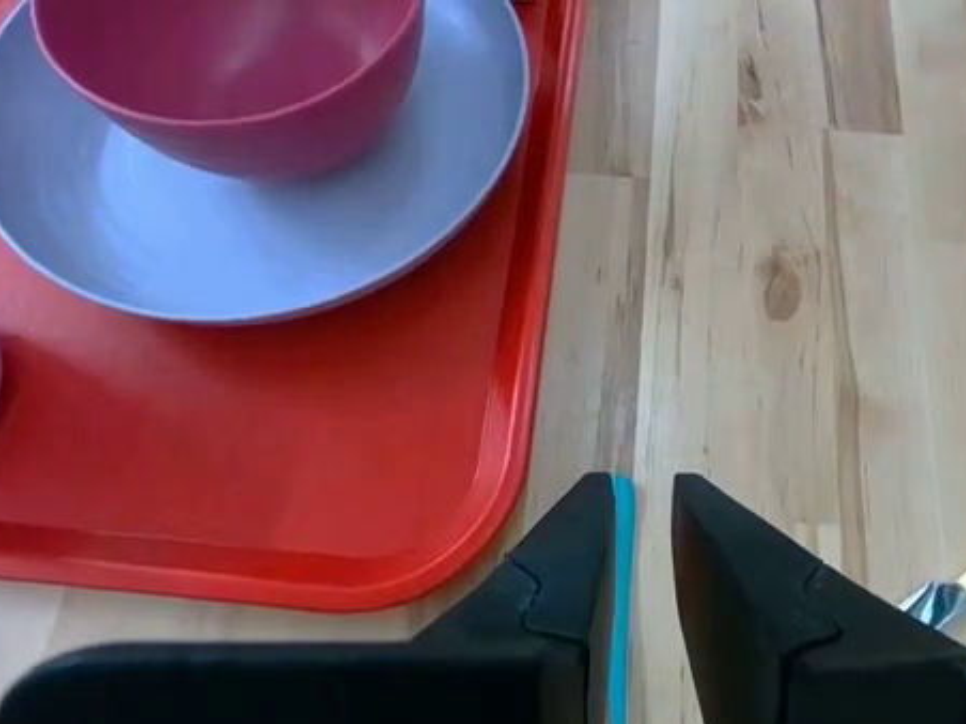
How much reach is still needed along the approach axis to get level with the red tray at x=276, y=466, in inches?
6.5
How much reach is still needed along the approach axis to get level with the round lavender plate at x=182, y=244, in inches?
8.9
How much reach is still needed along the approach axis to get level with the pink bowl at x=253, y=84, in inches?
10.8
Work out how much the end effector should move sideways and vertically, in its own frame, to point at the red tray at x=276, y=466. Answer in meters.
left: 0.141 / down: 0.073
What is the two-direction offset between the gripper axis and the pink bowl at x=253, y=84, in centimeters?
left: 17.6 / up: 8.2
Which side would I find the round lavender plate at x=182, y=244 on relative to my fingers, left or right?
left
